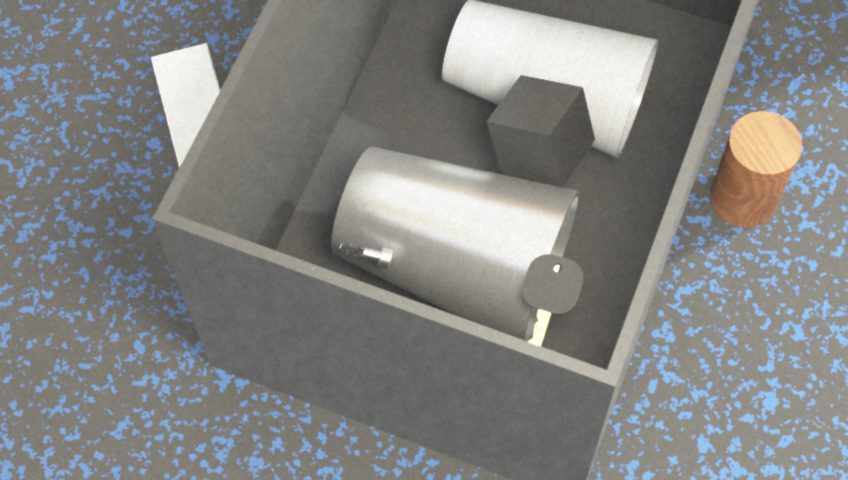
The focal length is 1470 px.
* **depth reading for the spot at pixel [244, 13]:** 85.3 cm
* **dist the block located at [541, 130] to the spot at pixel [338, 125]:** 14.8 cm
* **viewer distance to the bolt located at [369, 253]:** 71.0 cm
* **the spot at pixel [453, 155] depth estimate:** 80.8 cm
